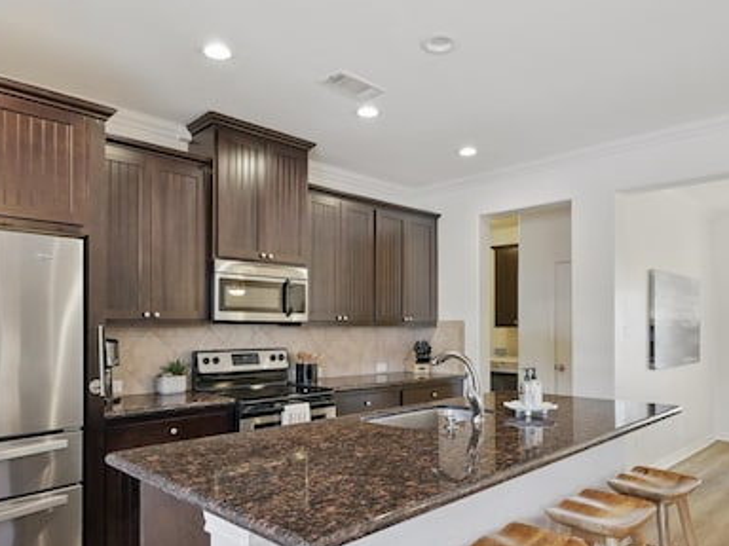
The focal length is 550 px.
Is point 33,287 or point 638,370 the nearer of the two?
point 33,287

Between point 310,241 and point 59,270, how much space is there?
1982mm

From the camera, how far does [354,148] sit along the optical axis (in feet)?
14.0

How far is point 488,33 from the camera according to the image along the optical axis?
8.60ft

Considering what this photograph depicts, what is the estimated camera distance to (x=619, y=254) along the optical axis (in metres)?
4.18

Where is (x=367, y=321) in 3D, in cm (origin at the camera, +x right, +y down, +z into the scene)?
(3, 42, 462)

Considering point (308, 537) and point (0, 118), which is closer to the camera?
point (308, 537)

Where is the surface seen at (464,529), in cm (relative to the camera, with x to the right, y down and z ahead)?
(35, 91, 185)

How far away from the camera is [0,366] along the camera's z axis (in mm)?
2296

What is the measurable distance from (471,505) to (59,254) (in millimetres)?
2072

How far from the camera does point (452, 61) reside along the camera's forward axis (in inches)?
114

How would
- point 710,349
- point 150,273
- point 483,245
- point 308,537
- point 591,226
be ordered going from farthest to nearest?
1. point 710,349
2. point 483,245
3. point 591,226
4. point 150,273
5. point 308,537

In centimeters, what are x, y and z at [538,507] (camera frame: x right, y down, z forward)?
(72, 98, 219)

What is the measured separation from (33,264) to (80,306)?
0.88ft

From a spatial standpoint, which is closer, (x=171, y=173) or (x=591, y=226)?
(x=171, y=173)

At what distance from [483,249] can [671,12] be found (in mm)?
2798

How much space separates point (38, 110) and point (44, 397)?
1288mm

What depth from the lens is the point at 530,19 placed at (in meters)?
2.51

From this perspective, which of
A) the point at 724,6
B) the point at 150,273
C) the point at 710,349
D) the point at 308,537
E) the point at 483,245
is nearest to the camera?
the point at 308,537

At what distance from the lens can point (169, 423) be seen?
2925 millimetres

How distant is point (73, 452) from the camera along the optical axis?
97.3 inches

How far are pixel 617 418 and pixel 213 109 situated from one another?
9.38ft

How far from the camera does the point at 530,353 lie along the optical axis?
557 centimetres
